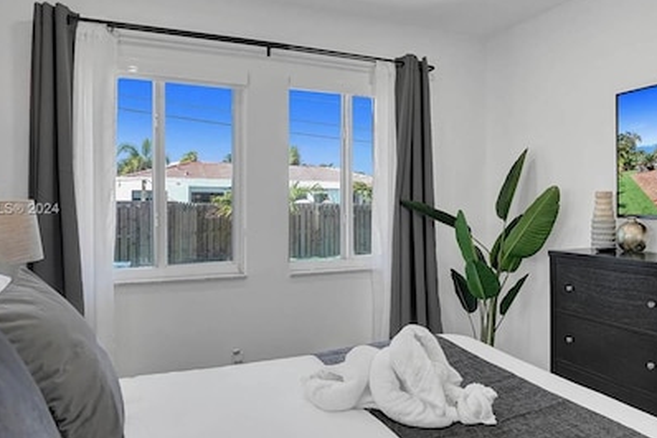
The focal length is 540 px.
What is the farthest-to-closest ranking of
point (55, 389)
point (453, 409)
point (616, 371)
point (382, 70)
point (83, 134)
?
1. point (382, 70)
2. point (83, 134)
3. point (616, 371)
4. point (453, 409)
5. point (55, 389)

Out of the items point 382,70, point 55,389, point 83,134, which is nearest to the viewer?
point 55,389

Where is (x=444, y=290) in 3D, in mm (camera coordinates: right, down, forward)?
(890, 537, 4024)

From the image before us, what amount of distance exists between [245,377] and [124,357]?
1.55 m

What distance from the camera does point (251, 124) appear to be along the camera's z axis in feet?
11.4

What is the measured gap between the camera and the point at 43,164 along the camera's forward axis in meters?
2.93

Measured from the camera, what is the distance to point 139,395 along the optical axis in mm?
1829

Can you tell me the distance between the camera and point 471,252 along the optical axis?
341cm

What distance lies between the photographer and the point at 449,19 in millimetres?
3708

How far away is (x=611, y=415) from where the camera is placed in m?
1.51

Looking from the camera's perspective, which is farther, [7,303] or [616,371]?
[616,371]

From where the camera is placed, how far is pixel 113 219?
312 centimetres

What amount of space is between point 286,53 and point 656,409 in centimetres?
288

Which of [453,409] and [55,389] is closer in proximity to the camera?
[55,389]

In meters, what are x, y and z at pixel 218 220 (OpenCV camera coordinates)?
(-0.70, 0.01, 3.56)

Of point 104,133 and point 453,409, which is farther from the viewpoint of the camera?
point 104,133

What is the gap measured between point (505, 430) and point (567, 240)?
2.23m

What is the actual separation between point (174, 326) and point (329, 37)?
2124mm

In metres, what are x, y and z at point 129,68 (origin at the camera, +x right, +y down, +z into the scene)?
(-1.14, -0.87, 3.21)

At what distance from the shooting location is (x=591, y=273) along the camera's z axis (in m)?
2.68

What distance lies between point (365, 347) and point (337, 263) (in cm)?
193

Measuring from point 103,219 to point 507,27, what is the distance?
3.03m

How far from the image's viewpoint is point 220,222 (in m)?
3.56
